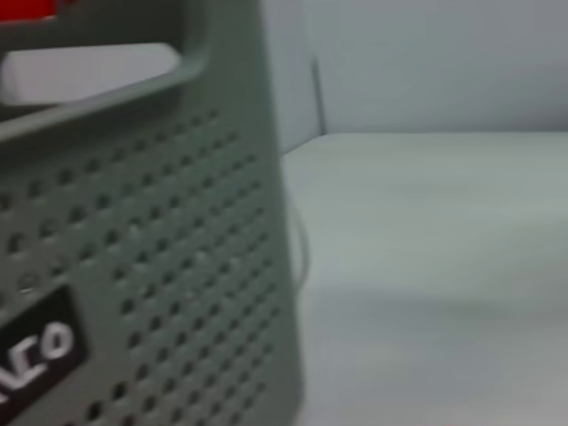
Query: Camera-to-point at (526, 269) range?
Result: 18.4 in.
Query: Distance from the point at (377, 103) to the point at (254, 321)?
Result: 22.9 in.
Query: Need depth of the point at (254, 321) from the camera.
Result: 11.7 in.
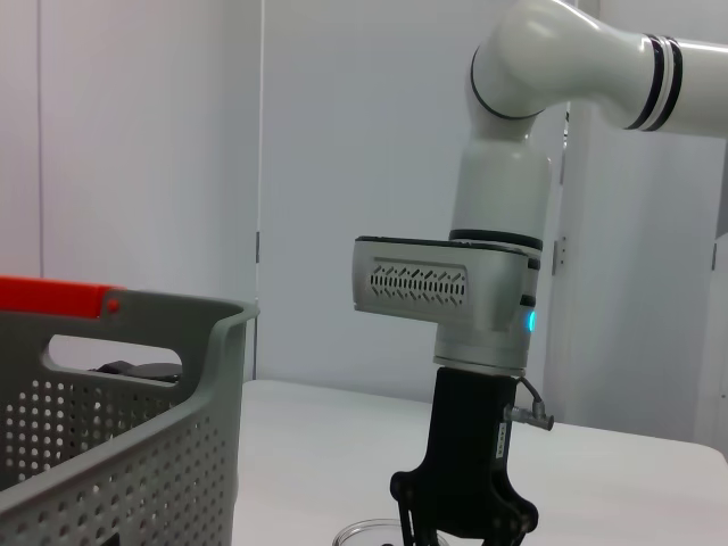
Query: Camera-to-point at (282, 40) range?
Result: 35.9 in.
Query: Distance from the point at (398, 48) to the point at (282, 40)?
Result: 6.2 in.
Query: Need depth of the point at (607, 264) from the camera.
Result: 34.7 in.
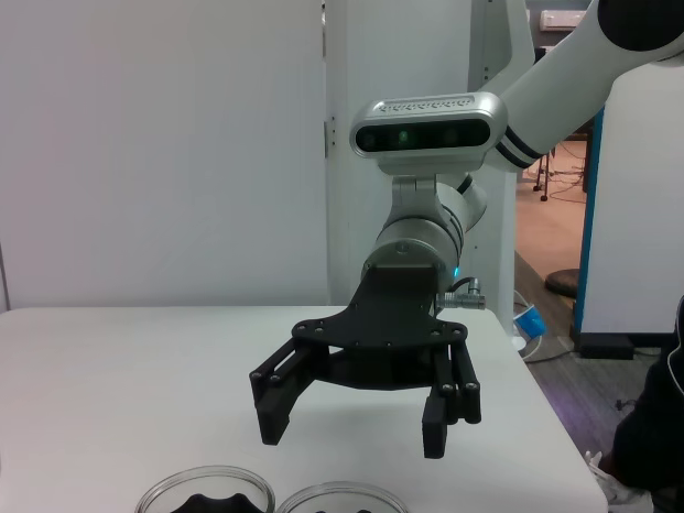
Query: Camera-to-point at (392, 58) range?
Result: 32.3 in.
Query: Distance from the point at (633, 322) to the point at (218, 478)?
Result: 71.0 in.
Query: Need depth of the point at (291, 305) from the camera.
Result: 33.8 in.
